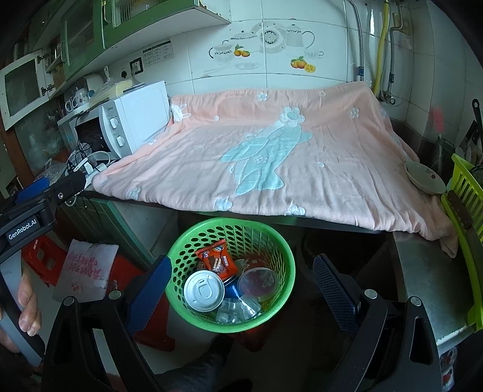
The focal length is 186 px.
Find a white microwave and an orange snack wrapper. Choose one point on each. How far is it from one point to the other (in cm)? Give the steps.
White microwave: pixel (132, 117), depth ≈ 52.4 cm
Orange snack wrapper: pixel (216, 256), depth ≈ 42.7 cm
Gap across the image ≈ 54.0 cm
Depth gap = 52.4 - 42.7 = 9.7 cm
Distance = √(gap across the image² + depth gap²) = √(54.0² + 9.7²) = 54.9 cm
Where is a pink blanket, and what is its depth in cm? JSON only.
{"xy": [272, 151], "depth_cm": 54.4}
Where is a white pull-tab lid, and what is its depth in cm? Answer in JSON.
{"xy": [204, 291], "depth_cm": 37.7}
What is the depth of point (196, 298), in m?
0.37
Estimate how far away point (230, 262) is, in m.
0.42
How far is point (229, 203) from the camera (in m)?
0.37
